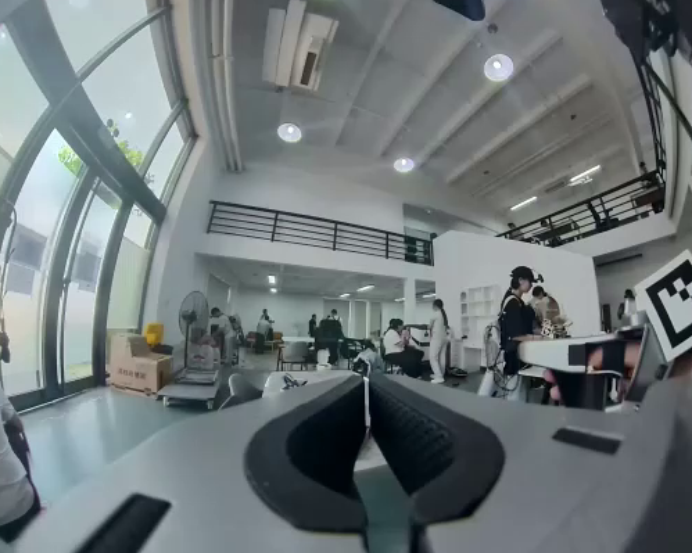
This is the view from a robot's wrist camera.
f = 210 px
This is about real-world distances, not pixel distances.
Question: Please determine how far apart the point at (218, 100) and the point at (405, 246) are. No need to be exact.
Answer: 561 cm.

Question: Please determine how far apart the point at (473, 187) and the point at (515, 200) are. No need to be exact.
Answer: 196 cm.

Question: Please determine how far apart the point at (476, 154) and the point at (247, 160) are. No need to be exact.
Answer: 635 cm.

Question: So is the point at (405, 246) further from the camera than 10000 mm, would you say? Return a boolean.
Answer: False

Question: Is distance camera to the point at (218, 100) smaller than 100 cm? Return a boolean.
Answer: False

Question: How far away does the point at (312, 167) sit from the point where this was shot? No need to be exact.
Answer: 524 cm.

